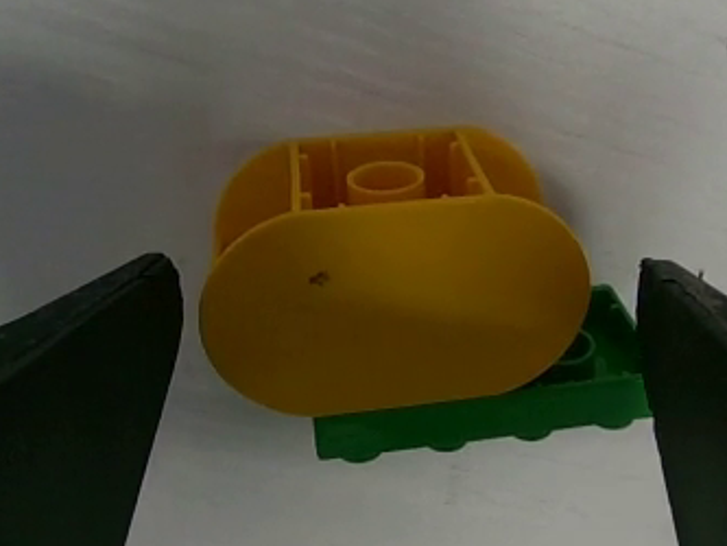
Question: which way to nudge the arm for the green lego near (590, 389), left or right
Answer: Right, that's it.

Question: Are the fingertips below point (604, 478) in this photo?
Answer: No.

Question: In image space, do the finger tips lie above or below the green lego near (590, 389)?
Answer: The finger tips appear above the green lego near (590, 389) in the photo.

